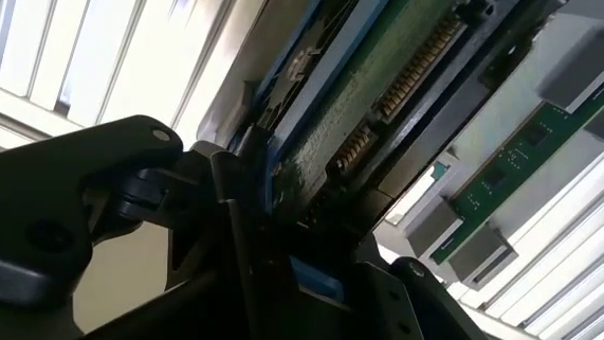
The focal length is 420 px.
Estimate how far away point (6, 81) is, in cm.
23.7
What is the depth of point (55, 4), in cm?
21.5
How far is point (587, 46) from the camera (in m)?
0.205
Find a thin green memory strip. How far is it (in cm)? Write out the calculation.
Position in the image: (551, 126)
Edge pixels: (497, 152), (525, 180)
Apparent span = sqrt((525 - 497)**2 + (180 - 152)**2) = 40 px
Real span ~ 2.2 cm
Distance from the camera = focal length * real span / apparent span = 420 * 2.2 / 40 = 23.1 cm
